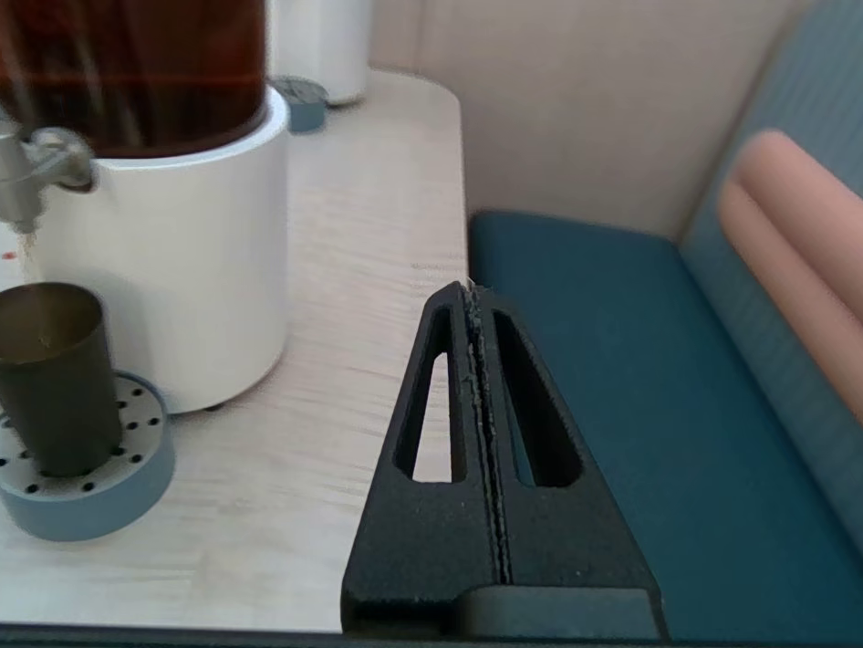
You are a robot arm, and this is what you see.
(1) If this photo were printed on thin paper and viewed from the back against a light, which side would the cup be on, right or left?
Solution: Right
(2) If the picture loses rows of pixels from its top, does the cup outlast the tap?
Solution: Yes
